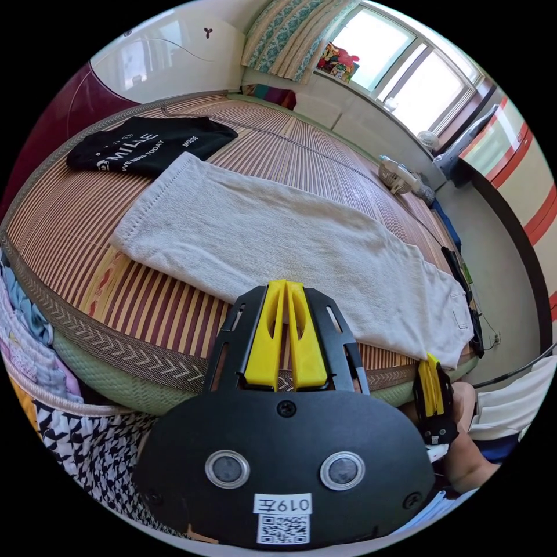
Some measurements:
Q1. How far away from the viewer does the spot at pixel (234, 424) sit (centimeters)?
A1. Close to 4.1 centimeters.

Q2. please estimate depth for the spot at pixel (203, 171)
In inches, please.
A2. Close to 8.7 inches.

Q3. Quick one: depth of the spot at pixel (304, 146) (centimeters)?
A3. 57.3 centimeters or so.

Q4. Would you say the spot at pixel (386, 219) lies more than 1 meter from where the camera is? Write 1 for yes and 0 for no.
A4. 0

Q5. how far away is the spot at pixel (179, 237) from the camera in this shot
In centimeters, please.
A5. Estimated at 17.5 centimeters.

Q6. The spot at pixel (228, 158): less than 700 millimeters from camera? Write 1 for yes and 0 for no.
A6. 1

